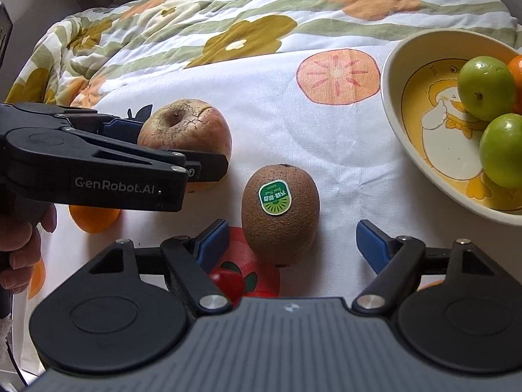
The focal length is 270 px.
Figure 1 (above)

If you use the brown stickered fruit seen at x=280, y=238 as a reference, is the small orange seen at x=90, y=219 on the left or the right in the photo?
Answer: left
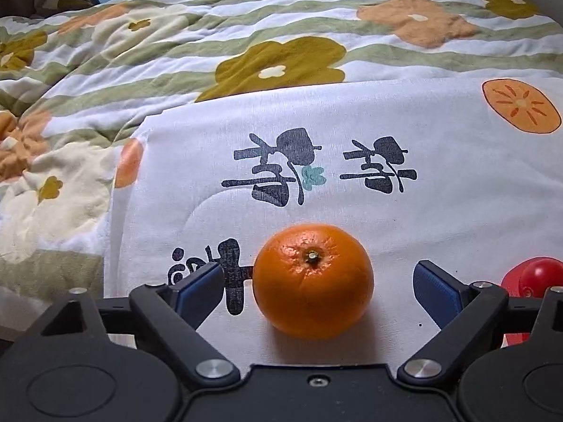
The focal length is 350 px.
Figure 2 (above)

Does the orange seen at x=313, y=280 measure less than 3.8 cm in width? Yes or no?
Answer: No.
